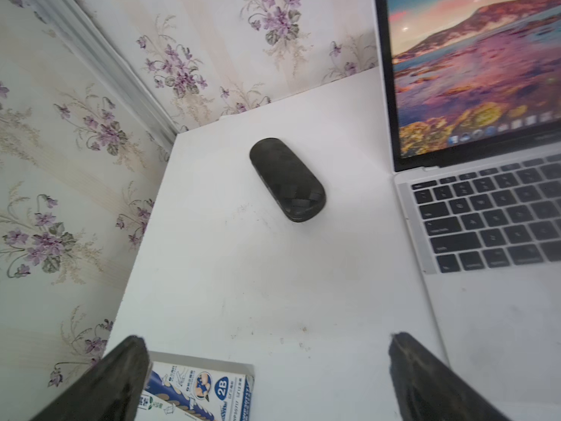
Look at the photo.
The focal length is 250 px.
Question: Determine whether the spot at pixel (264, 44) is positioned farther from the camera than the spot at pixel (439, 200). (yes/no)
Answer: Yes.

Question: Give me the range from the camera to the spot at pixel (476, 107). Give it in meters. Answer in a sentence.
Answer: Seen from the camera, the spot at pixel (476, 107) lies at a depth of 0.267 m.

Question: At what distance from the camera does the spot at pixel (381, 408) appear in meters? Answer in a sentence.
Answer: The camera is separated from the spot at pixel (381, 408) by 0.227 m.

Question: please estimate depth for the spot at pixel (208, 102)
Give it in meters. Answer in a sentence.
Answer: Looking through the camera, the spot at pixel (208, 102) is about 0.538 m away.

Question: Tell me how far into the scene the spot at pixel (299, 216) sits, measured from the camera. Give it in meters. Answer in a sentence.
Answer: The estimated depth of the spot at pixel (299, 216) from the camera is 0.322 m.

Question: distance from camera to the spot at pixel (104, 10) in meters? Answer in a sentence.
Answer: The distance from the camera to the spot at pixel (104, 10) is 0.401 m.

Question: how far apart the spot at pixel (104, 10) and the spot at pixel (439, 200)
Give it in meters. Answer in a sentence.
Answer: Going straight from the spot at pixel (104, 10) to the spot at pixel (439, 200) covers 0.569 m.

